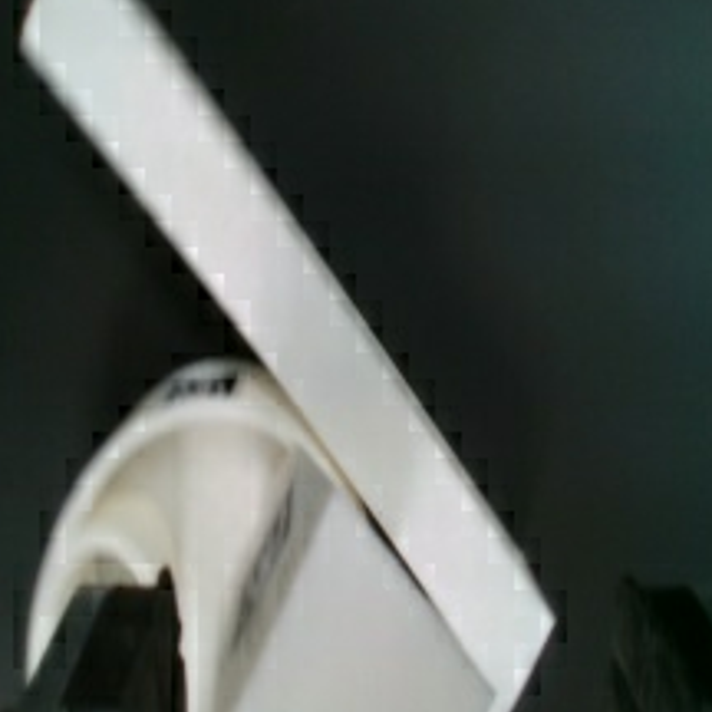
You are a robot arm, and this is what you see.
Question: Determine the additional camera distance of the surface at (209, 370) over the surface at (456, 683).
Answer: 7.5 centimetres.

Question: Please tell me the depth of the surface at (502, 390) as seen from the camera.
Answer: 17.8 centimetres.

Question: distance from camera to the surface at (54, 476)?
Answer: 17.0 centimetres.

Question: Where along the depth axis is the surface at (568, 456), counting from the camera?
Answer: 18.2 centimetres.

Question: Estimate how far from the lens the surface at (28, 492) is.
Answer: 17.0 centimetres.

